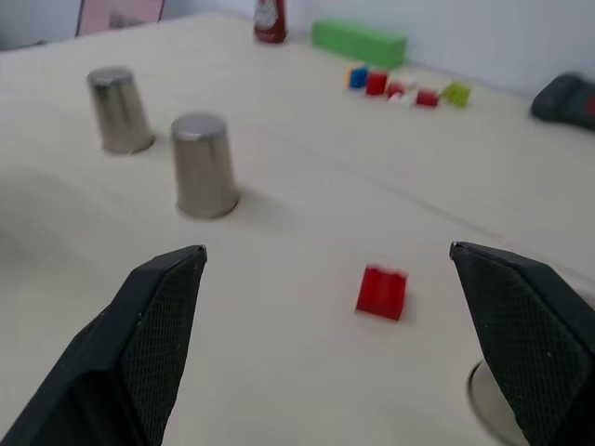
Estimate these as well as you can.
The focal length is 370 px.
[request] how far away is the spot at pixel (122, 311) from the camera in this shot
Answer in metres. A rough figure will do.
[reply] 0.07 m
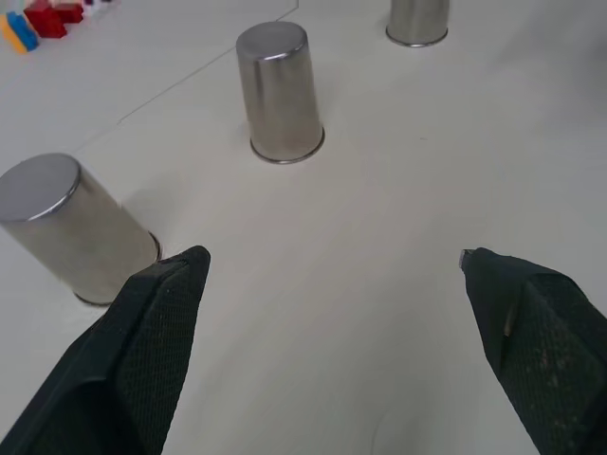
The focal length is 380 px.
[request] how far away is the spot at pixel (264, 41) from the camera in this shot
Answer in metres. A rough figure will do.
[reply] 0.23 m
